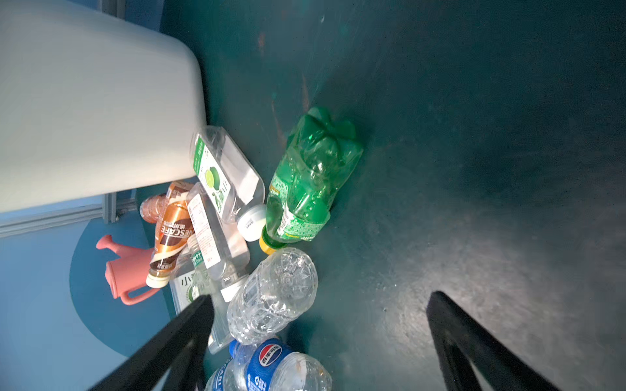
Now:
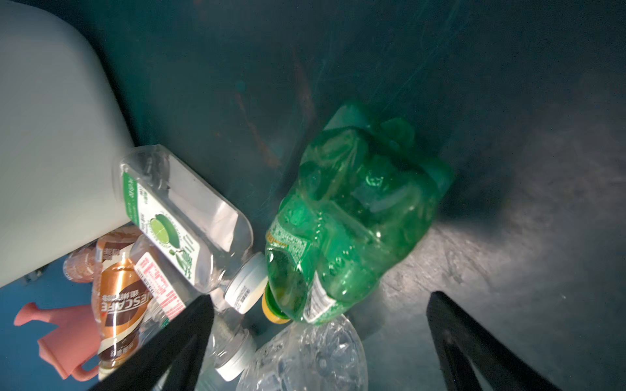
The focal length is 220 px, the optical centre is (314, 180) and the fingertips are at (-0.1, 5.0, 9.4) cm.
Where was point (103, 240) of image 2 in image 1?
[173, 184]
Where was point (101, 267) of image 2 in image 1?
[168, 201]
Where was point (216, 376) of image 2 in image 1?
[220, 297]
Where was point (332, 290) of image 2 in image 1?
[293, 209]
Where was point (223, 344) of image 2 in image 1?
[229, 273]
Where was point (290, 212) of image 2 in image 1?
[282, 167]
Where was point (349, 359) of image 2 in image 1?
[305, 275]
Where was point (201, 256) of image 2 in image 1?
[230, 195]
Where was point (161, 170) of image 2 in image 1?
[219, 141]
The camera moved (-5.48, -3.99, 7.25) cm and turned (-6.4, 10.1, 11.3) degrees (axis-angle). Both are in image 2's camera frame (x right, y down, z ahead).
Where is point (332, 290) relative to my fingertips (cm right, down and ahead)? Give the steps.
Match in image 1: (293, 209)
Lens distortion: small
Corrected for the turn = (293, 209) rotated by (6.4, -10.1, -11.3) degrees = (257, 192)
Shift in y = 192 - 290 = -98 px
Pixels from centre = 192 - 180 = 12 px
Depth = (focal length × move down - pixels from centre × move ahead) / shift = (220 × (-3.99) - 12 × 7.25) / (-98) = (-877.8 - 87) / (-98) = -964.8 / (-98) = 9.8 cm
Right of the camera ≈ 0.8 cm
Down from the camera ≈ 4.7 cm
Offset = (right, down, depth) - fingertips = (0.8, 4.7, 9.8) - (-0.1, 5.0, 9.4) = (0.9, -0.3, 0.4) cm
Between the fingers? maybe
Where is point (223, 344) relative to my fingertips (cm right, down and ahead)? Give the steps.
Match in image 1: (229, 273)
Lens distortion: small
Corrected for the turn = (229, 273) rotated by (6.4, -10.1, -11.3) degrees = (205, 270)
Shift in y = 270 - 344 = -74 px
Pixels from centre = 270 - 180 = 90 px
Depth = (focal length × move down - pixels from centre × move ahead) / shift = (220 × (-3.99) - 90 × 7.25) / (-74) = (-877.8 - 652.5) / (-74) = -1530.3 / (-74) = 20.7 cm
Right of the camera ≈ -8.6 cm
Down from the camera ≈ 14.6 cm
Offset = (right, down, depth) - fingertips = (-8.6, 14.6, 20.7) - (-0.1, 5.0, 9.4) = (-8.5, 9.6, 11.3) cm
Between the fingers? no
